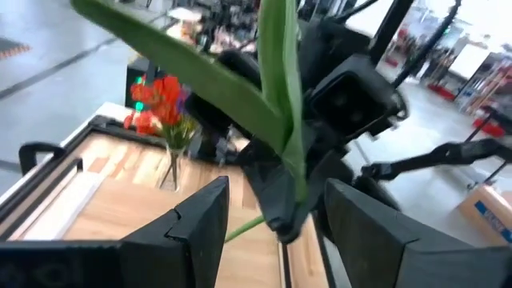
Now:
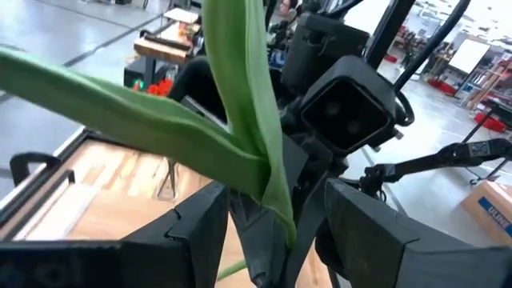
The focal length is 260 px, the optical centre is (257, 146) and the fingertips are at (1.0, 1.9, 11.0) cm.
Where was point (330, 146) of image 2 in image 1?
[335, 131]
